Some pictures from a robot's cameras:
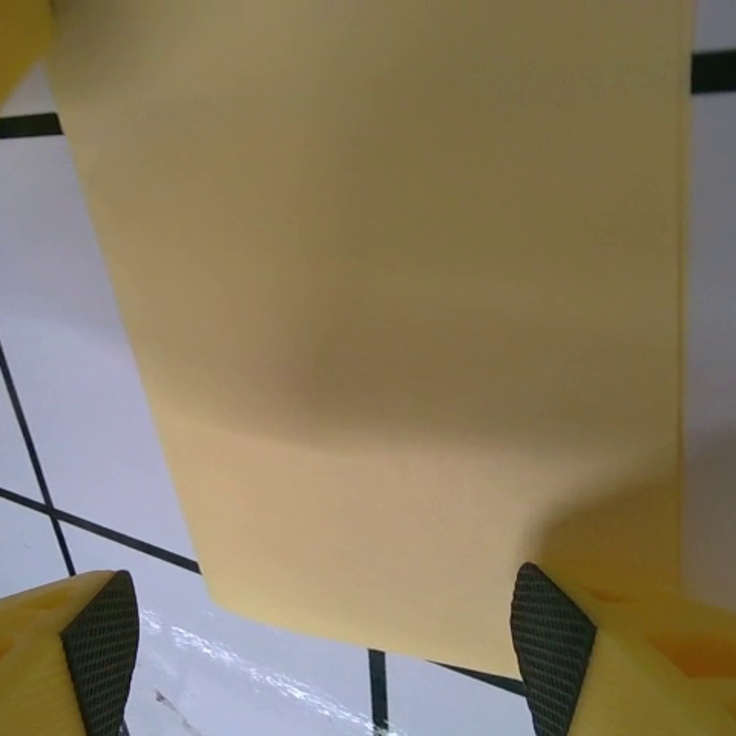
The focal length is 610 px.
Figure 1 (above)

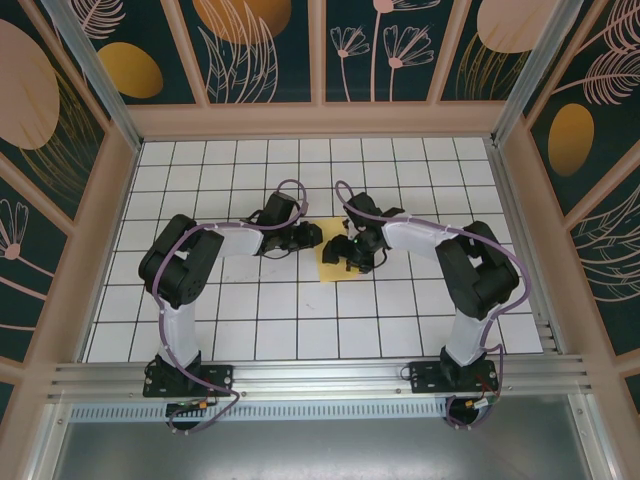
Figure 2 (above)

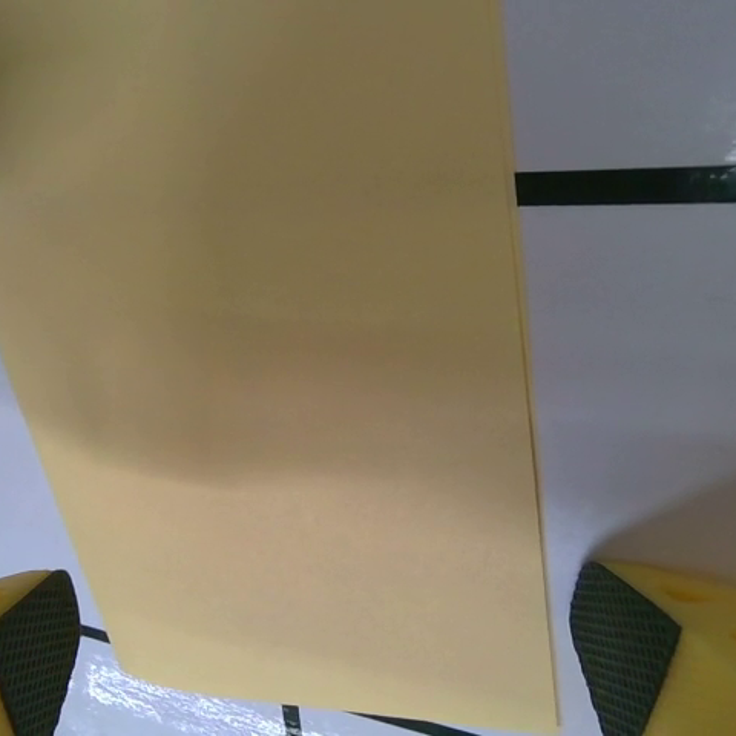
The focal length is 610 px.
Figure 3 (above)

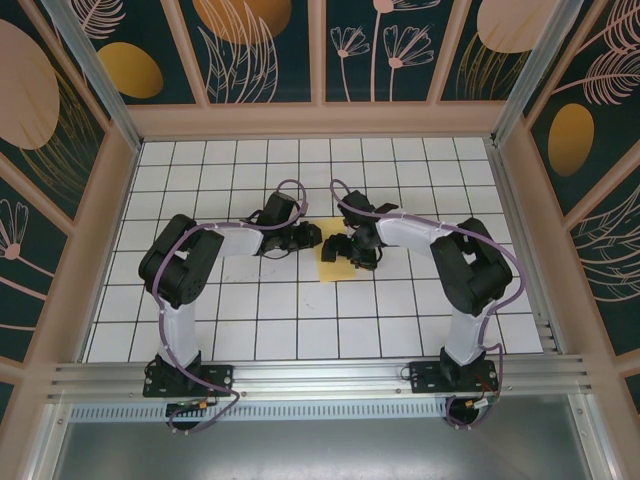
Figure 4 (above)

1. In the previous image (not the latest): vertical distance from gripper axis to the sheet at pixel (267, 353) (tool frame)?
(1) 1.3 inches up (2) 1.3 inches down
(1)
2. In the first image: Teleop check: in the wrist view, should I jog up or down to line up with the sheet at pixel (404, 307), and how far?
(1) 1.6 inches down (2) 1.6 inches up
(2)
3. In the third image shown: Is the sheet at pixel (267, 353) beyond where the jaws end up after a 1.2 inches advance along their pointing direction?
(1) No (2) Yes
(1)
